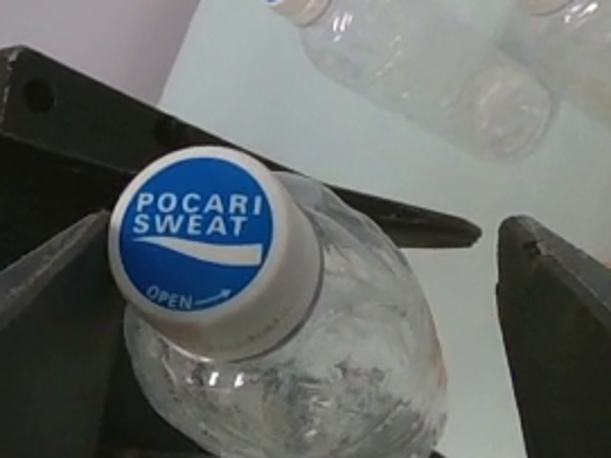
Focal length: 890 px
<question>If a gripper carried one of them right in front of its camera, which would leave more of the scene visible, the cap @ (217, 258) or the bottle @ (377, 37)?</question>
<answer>the cap</answer>
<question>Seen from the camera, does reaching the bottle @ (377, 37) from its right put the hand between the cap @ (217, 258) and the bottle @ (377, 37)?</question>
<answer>no</answer>
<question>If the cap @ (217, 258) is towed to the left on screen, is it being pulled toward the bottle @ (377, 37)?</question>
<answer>no</answer>
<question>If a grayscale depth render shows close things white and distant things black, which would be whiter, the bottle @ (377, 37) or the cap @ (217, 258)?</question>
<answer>the cap</answer>
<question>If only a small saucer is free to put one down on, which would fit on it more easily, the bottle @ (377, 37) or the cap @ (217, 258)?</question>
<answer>the cap</answer>
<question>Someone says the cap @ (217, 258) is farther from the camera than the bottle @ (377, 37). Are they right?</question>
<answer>no</answer>
